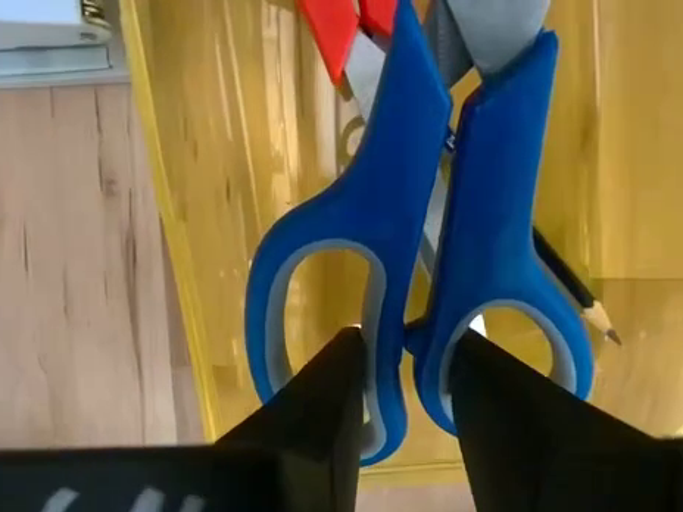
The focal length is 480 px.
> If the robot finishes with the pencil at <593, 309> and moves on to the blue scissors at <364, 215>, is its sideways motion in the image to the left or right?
Left
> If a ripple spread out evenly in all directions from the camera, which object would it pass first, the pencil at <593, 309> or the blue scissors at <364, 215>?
The blue scissors
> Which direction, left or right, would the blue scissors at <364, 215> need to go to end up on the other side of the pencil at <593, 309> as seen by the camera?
Right
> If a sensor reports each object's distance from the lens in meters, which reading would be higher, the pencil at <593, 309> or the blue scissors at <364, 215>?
The pencil
